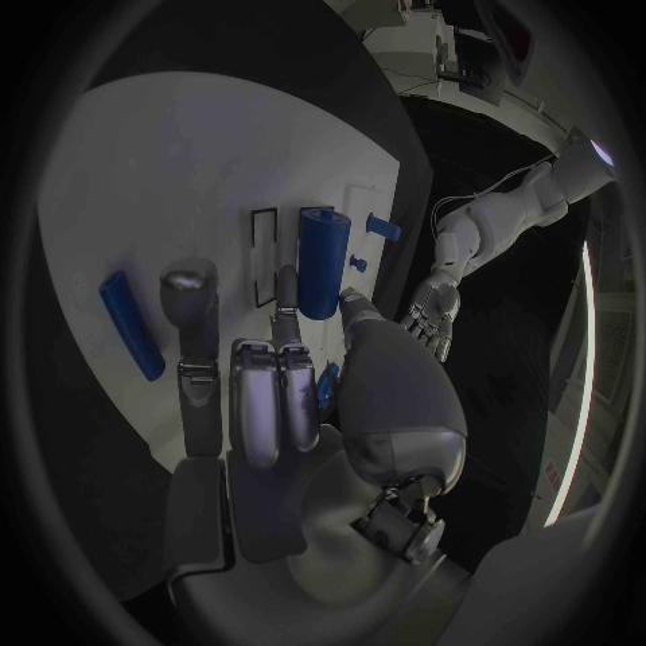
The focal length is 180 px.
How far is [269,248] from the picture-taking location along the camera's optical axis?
11.8cm

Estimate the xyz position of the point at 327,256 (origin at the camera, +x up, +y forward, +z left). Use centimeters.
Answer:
(3.4, 11.2, -0.6)

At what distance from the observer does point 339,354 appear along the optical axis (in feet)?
1.10

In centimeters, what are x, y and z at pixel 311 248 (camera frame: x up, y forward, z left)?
(3.8, 11.2, 0.4)

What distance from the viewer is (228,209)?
0.09m

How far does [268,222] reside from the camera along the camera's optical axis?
0.11m

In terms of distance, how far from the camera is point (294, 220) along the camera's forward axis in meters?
0.14

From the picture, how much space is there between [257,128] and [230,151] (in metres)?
0.02

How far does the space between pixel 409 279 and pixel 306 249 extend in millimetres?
632

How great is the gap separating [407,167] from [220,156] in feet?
1.14

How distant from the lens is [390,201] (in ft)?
0.86

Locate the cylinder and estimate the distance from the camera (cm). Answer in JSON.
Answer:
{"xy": [319, 260], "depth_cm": 11.3}

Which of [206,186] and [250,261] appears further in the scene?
[250,261]

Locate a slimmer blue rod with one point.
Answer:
(129, 325)

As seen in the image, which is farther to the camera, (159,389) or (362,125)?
(362,125)

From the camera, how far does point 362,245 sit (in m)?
0.23

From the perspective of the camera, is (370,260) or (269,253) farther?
(370,260)

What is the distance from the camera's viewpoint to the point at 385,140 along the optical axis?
191mm

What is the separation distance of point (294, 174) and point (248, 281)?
0.07m
